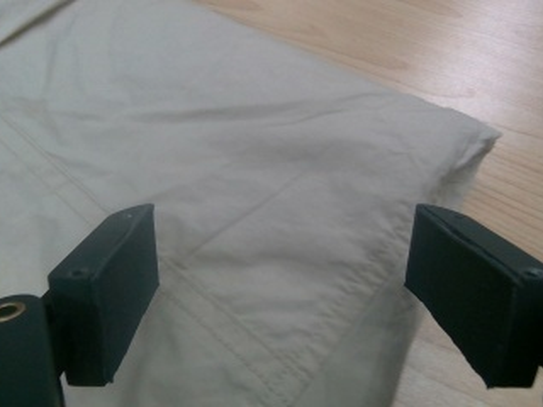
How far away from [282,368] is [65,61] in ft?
0.48

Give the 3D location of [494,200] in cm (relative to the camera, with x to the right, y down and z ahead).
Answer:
(8.7, -0.1, 14.8)

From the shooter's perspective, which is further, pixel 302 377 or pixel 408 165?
pixel 408 165

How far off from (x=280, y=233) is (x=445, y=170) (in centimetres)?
5.2

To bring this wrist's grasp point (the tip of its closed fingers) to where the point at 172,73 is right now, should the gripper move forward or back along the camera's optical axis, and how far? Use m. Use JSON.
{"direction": "forward", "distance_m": 0.030}

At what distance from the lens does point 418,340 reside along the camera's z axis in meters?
0.12

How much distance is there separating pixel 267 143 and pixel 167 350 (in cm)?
6.7

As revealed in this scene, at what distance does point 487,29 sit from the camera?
20.4cm

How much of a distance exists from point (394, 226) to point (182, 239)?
2.22 inches

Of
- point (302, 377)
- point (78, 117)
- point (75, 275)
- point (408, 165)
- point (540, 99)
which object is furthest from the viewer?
point (540, 99)

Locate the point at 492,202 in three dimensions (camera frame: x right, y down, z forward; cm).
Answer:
(8.6, 0.0, 14.7)

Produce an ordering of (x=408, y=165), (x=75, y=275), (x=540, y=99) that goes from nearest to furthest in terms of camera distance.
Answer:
(x=75, y=275) → (x=408, y=165) → (x=540, y=99)

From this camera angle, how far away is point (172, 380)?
8.1 cm

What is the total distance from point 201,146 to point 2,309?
7.2cm

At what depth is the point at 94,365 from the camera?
6.2 centimetres

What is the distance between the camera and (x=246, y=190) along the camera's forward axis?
10.6 centimetres

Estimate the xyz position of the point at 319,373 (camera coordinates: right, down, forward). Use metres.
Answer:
(0.011, 0.038, 0.083)

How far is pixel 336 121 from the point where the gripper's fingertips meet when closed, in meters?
0.04

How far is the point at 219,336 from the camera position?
85 mm

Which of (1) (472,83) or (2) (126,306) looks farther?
(1) (472,83)

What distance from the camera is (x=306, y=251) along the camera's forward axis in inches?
3.77

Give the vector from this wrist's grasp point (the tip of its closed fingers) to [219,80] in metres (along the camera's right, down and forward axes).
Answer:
(-0.022, -0.052, 0.023)

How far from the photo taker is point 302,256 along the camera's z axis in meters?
0.10

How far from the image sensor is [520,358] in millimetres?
66

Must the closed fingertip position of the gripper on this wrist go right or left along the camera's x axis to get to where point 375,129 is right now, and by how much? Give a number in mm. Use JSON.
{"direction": "right", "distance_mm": 29}

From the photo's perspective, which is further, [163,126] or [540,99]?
[540,99]

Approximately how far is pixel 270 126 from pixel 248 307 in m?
0.06
